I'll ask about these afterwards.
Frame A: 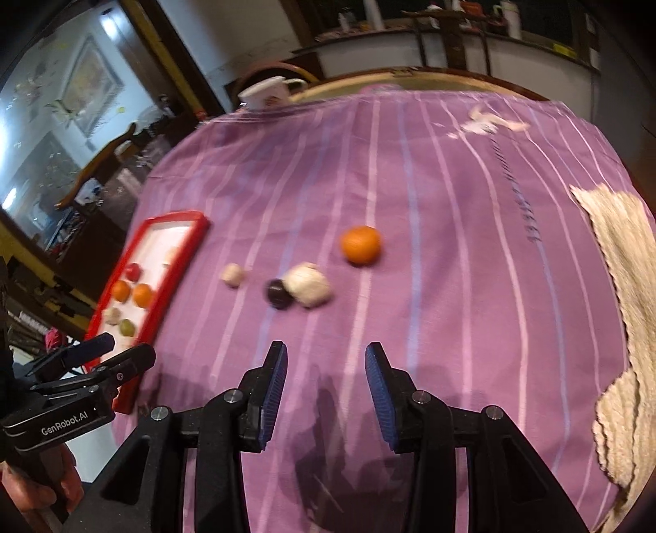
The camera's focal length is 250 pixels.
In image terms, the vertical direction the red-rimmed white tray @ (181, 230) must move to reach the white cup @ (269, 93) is up.
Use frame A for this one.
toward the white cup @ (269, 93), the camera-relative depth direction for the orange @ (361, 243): farther
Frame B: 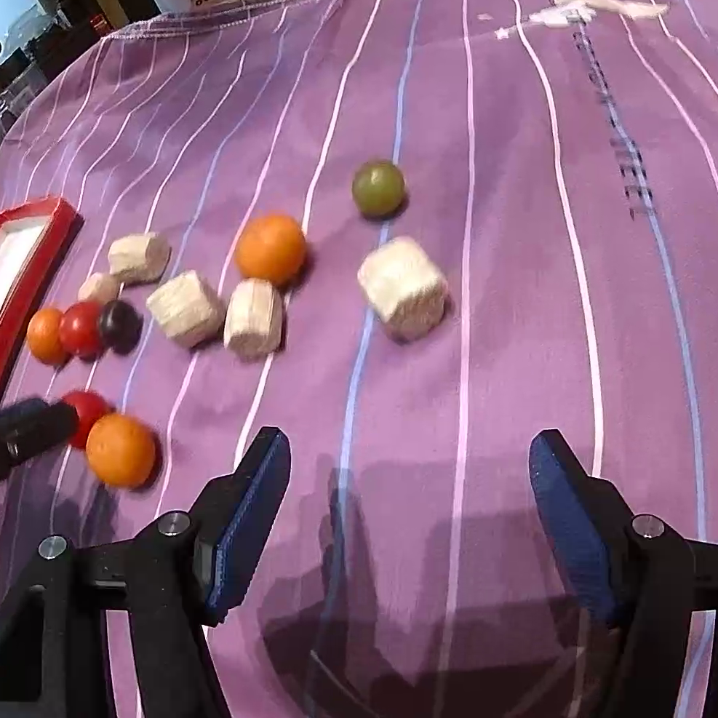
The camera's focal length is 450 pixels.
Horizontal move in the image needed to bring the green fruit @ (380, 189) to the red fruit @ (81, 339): left.
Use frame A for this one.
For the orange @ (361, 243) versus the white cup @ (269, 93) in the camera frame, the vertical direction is down.
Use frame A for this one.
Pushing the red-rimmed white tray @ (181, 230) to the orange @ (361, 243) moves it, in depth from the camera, closer
